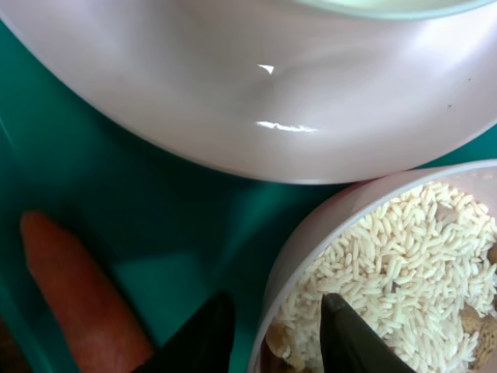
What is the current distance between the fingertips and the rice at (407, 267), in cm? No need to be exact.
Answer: 5 centimetres
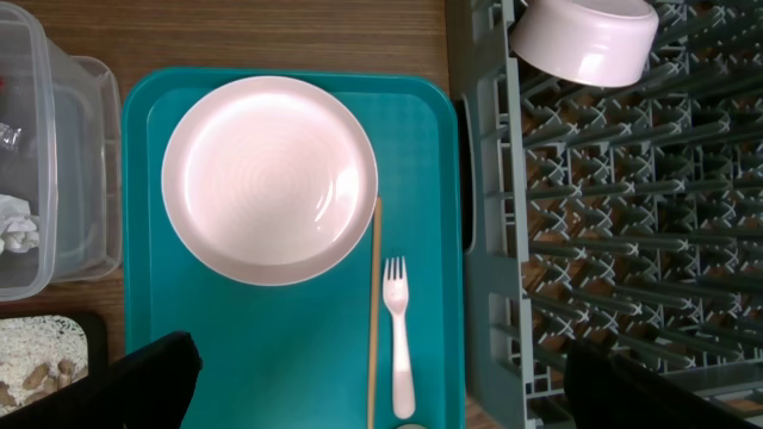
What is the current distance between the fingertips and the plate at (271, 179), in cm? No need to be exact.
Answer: 29 centimetres
